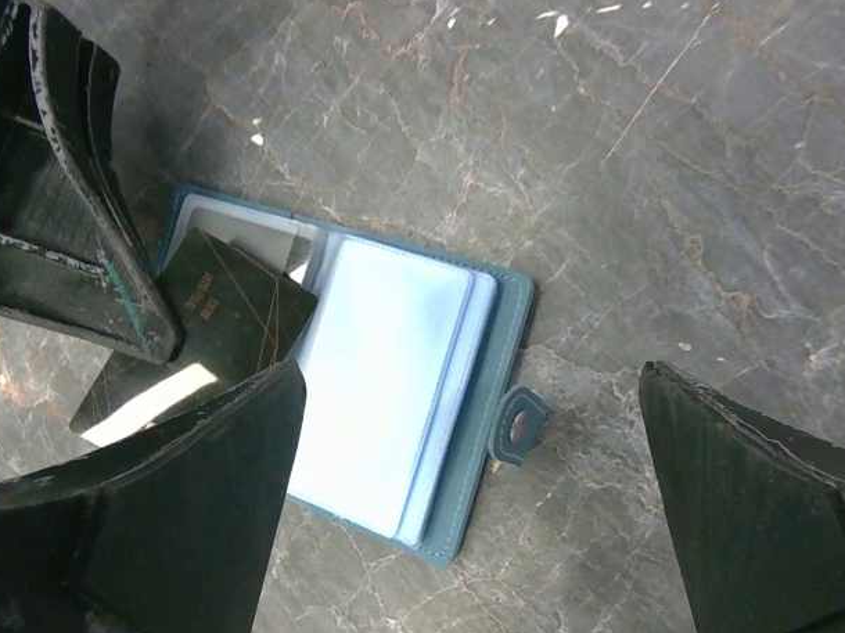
(1) If one arm comes in from the left edge of the photo and another from the right, which arm is nearer to the dark credit card near column 227, row 309, right or left?
Solution: left
(2) Measuring x from the photo's centre, increasing to the right, is the dark credit card near column 227, row 309's horizontal error negative or positive?
Solution: negative
